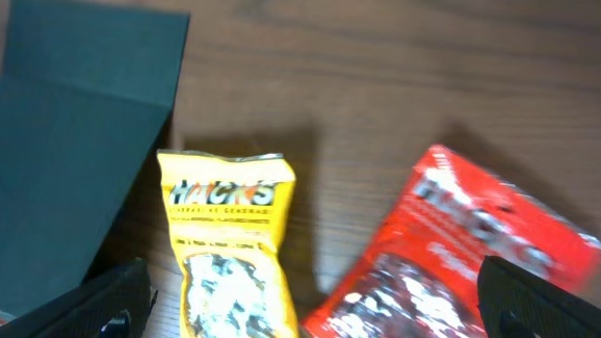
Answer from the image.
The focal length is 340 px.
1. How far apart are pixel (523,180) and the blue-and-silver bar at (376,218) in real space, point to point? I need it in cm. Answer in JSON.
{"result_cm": null}
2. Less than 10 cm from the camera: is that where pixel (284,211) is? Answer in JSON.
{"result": false}
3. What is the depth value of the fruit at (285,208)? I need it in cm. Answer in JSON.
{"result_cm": null}
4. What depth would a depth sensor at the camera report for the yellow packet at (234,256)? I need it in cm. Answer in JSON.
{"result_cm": 23.7}
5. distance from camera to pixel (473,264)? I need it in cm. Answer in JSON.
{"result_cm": 20.0}
